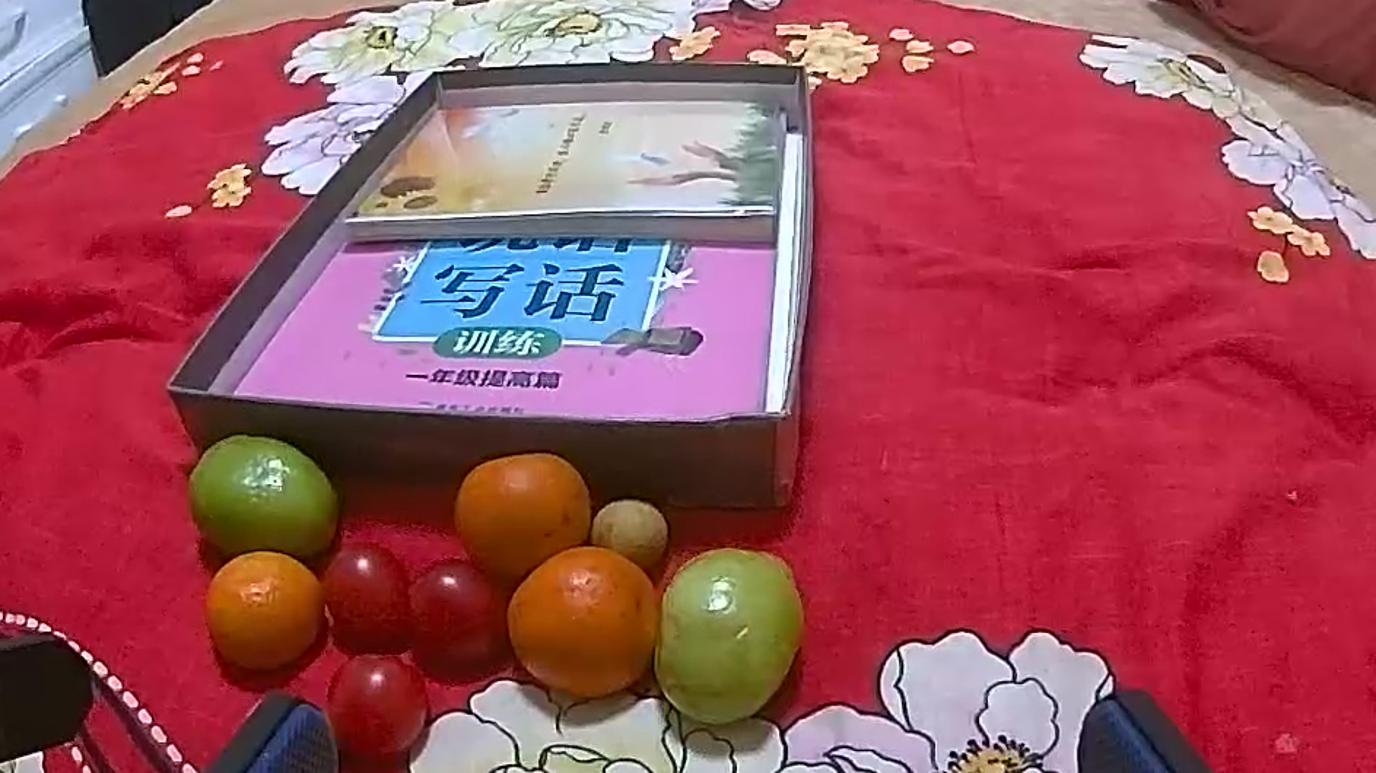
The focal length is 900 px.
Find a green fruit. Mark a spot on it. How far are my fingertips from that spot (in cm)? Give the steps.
Where the fingertips would meet: pixel (720, 686), depth ~ 12.9 cm
Green fruit: pixel (734, 614), depth ~ 22.3 cm
Forward = object depth - fingertip depth = 22.3 - 12.9 = 9.4 cm
Right of the fingertips ~ 0.4 cm
Down from the fingertips ~ 0.8 cm
Distance = sqrt(forward**2 + right**2 + down**2) = sqrt(9.4**2 + 0.4**2 + 0.8**2) = 9.4 cm
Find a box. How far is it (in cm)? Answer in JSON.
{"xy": [702, 429], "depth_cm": 26.2}
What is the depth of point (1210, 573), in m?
0.246
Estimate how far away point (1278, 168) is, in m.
0.410
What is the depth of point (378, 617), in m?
0.249
